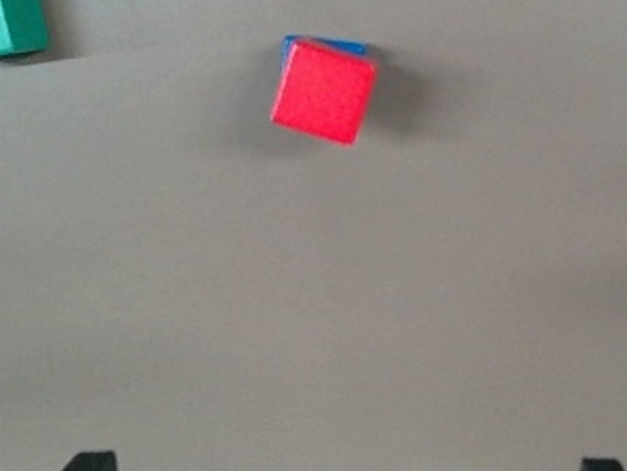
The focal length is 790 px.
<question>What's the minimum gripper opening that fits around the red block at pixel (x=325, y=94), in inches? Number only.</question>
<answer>2.1</answer>
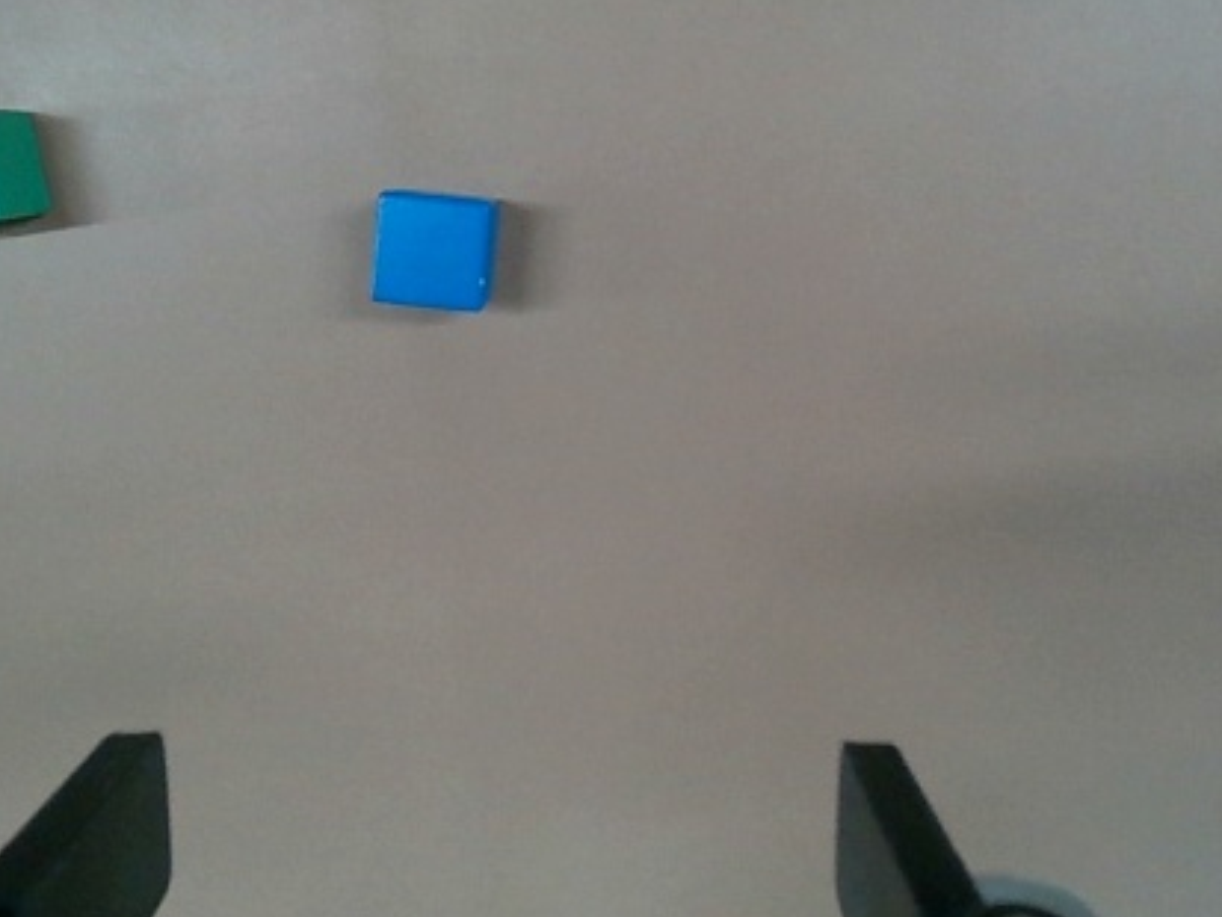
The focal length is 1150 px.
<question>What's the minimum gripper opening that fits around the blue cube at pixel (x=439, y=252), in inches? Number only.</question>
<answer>2.1</answer>
